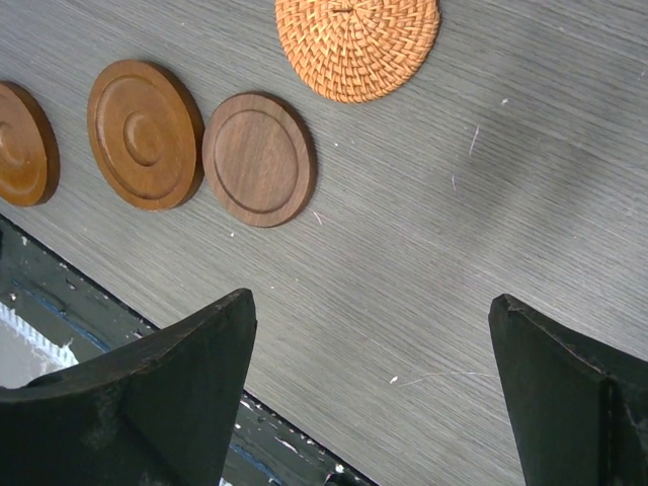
The ringed coaster located at 11,136 is positioned to the gripper's left.
The forward offset of the woven coaster located at 357,43 from the gripper's fingertips along the gripper's axis is one hundred sixty-five millimetres.
Moving straight along its axis, the tool tip reaches the level of the ringed coaster located at 11,136 after two hundred forty-four millimetres.
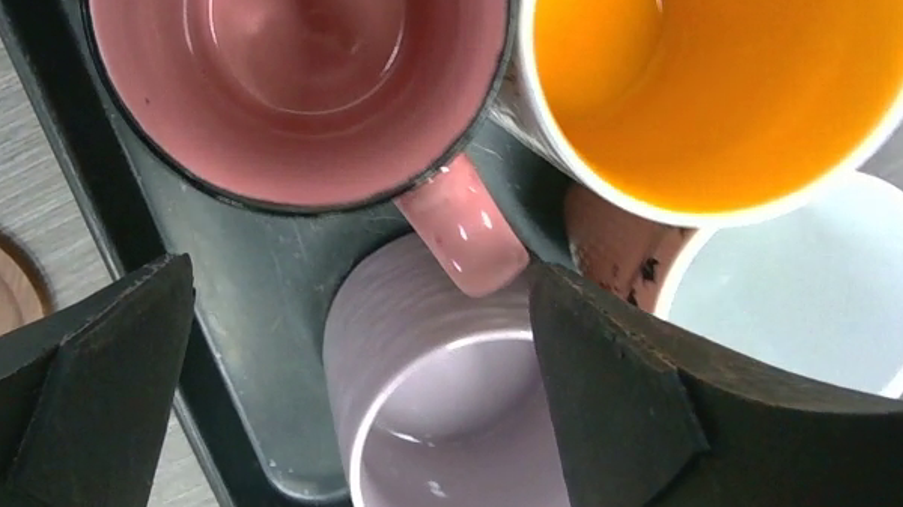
The black tray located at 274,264 is positioned to the gripper's left.
The forward offset of the black tray from the gripper's fingertips along the gripper's axis is sixty-six millimetres.
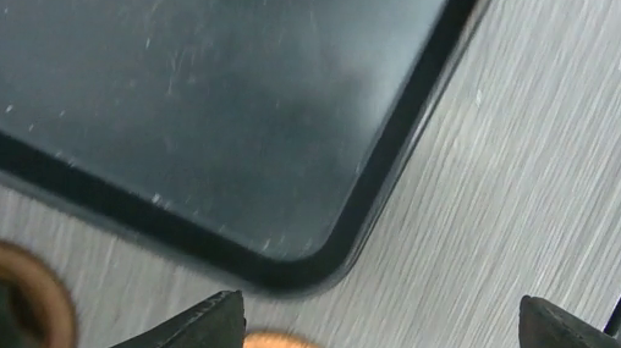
The black tray located at 188,83 is positioned to the gripper's left.
The forward offset of the black tray located at 188,83 from the gripper's fingertips along the gripper's axis is one hundred thirty-two millimetres.
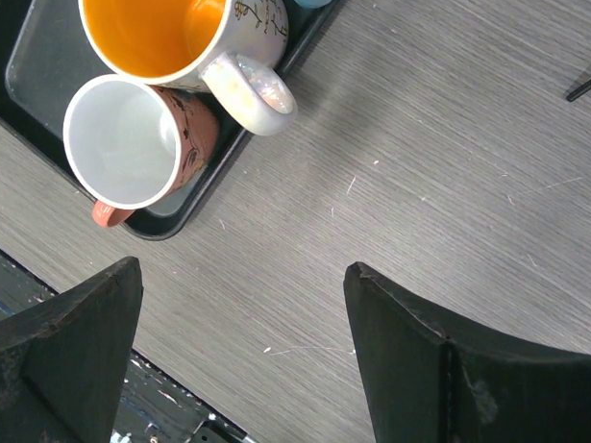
The black tray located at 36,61 is positioned to the gripper's left.
The forward offset of the black tray from the gripper's fingertips along the gripper's axis is two hundred sixty-six millimetres.
